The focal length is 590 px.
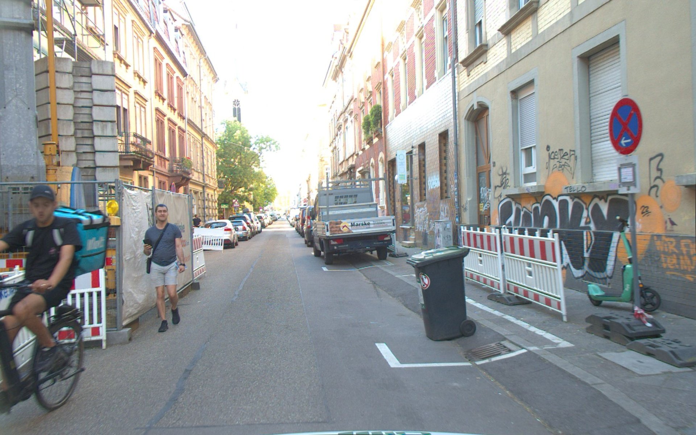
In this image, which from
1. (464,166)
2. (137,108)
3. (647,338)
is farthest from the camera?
(137,108)

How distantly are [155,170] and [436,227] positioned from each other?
19.3 meters

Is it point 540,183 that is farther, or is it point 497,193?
point 497,193

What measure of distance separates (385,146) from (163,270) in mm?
21053

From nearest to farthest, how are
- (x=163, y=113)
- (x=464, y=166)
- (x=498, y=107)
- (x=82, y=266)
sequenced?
1. (x=82, y=266)
2. (x=498, y=107)
3. (x=464, y=166)
4. (x=163, y=113)

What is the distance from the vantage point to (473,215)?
16.1 metres

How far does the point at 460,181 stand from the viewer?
16685 mm

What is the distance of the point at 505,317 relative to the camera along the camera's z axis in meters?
7.79

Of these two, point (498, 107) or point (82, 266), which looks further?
point (498, 107)

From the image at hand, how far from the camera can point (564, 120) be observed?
10.4 m

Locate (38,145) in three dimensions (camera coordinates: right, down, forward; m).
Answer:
(-4.87, -1.00, 9.05)

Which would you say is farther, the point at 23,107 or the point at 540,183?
the point at 540,183

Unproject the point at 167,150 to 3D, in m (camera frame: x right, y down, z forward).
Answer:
(-11.31, -3.64, 35.58)

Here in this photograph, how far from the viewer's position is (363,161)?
37.0 metres

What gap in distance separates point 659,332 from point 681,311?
1.47 meters

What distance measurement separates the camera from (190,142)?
4493cm

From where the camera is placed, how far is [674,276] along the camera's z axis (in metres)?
7.40

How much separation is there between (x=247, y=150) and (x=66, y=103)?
6696 cm

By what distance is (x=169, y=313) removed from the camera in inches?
330

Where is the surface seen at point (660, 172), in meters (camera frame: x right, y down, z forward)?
(4.11, -0.53, 7.85)

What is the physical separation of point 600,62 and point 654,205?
2.79m

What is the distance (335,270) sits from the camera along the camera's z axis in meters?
15.9

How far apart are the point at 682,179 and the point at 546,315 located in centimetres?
230
